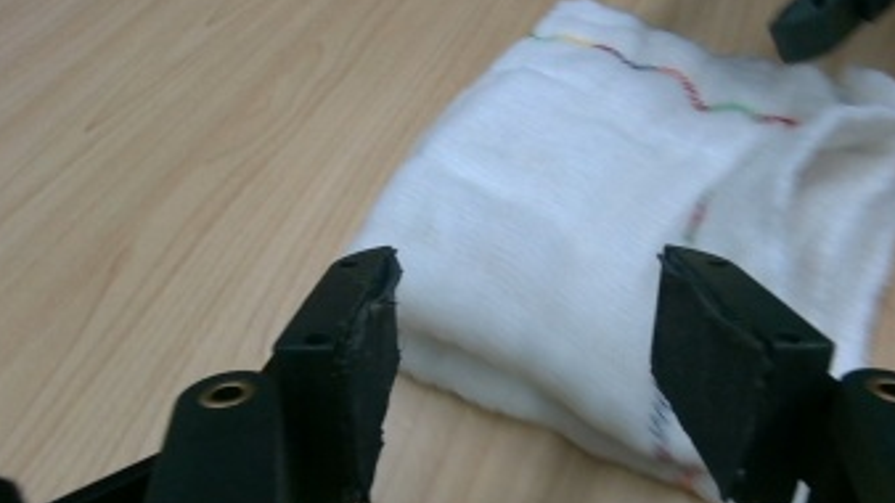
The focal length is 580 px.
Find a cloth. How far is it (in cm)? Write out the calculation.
Pixel: (623, 144)
Edges: (423, 141), (872, 316)
Size in the image = sqrt((872 - 423)**2 + (316 - 141)**2) = 482 px
True size ~ 13.7 cm
Depth = focal length * true size / size in the image = 580 * 13.7 / 482 = 16.5 cm
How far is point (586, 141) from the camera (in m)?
0.166
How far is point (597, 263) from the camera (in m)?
0.148
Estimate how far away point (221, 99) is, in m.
0.239
